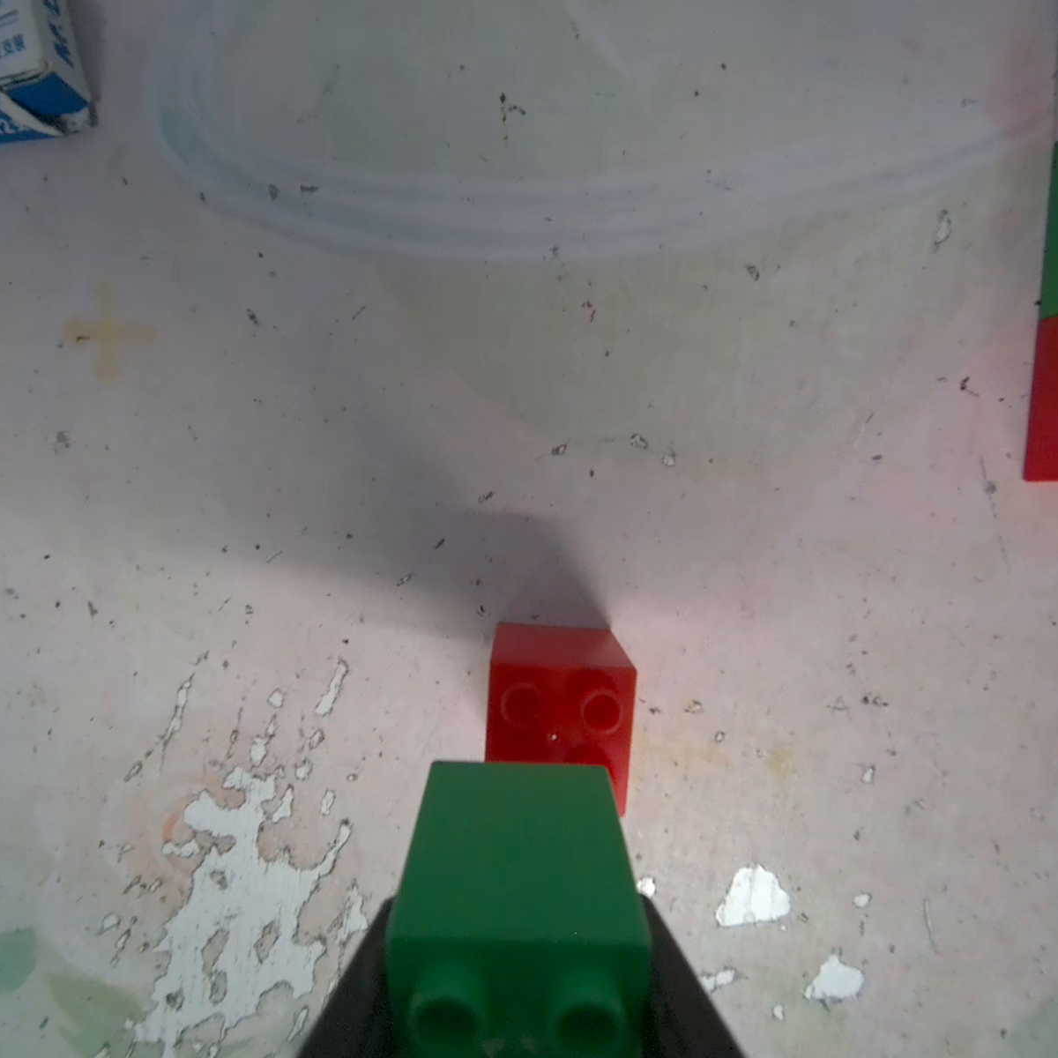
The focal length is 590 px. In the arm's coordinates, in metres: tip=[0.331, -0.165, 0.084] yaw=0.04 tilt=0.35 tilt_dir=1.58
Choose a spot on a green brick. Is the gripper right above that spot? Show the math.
Green brick: at (517, 880)
Going straight down, the gripper lands at: (515, 902)
Offset right in the picture ≈ 0.000 m
Offset up in the picture ≈ 0.015 m
Picture right, in the arm's axes = (cos(yaw), sin(yaw)) = (cos(0.04), sin(0.04)) = (0.999, 0.040)
Picture up, in the arm's axes = (-sin(yaw), cos(yaw)) = (-0.040, 0.999)
Move = offset right × picture right + offset up × picture up = 0.000 × (0.999, 0.040) + 0.015 × (-0.040, 0.999) = (-0.001, 0.015) m
New position = tip + move = (0.331, -0.165) + (-0.001, 0.015) = (0.330, -0.150) m
Distance to move = √((-0.001)² + 0.015²) = 0.015 m
Lined up (within 0.02 m)? 0.015 < 0.02, so yes
